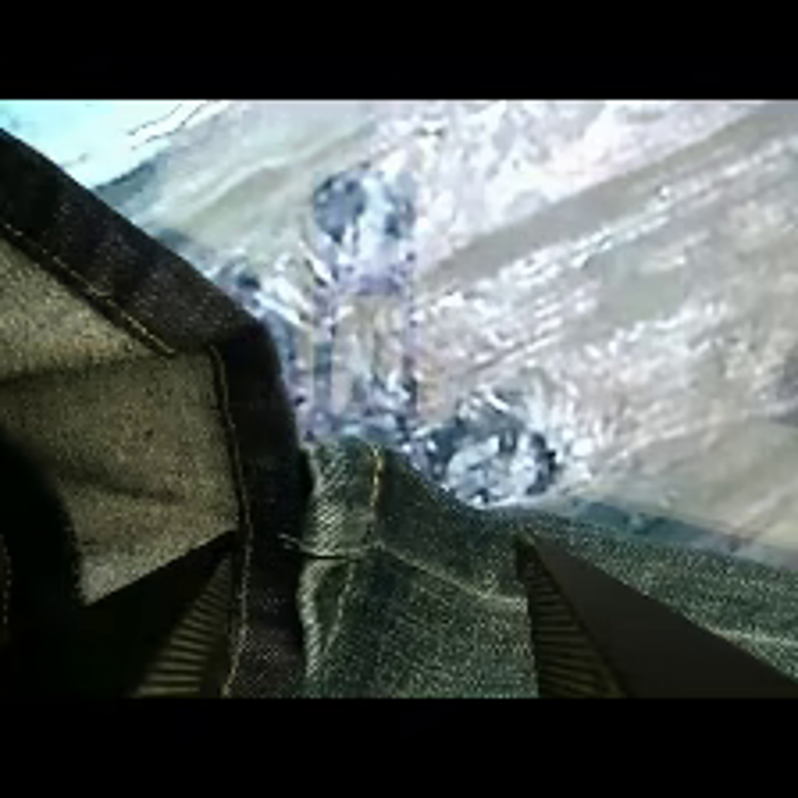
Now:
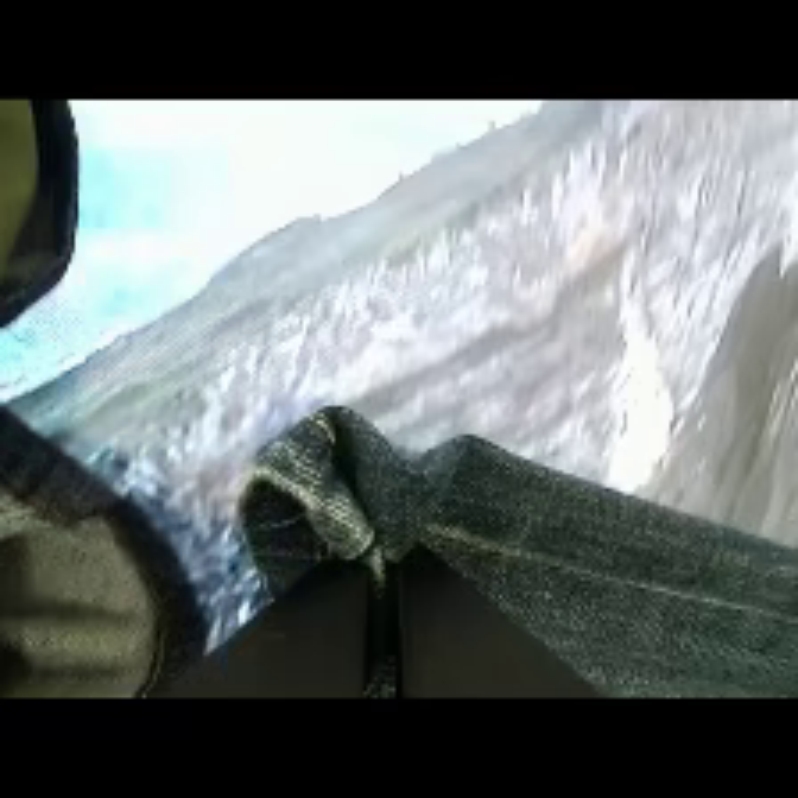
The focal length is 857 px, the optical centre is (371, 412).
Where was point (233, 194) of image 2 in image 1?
out of view
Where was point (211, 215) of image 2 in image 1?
out of view
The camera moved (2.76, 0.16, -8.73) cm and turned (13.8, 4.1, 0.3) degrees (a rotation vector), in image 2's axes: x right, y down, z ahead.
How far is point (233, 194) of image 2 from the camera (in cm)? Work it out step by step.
Match in image 1: out of view, so can't triangulate
Depth by eye ≈ 28.7 cm
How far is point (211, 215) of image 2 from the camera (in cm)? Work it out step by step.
Match in image 1: out of view, so can't triangulate
Depth by eye ≈ 28.6 cm
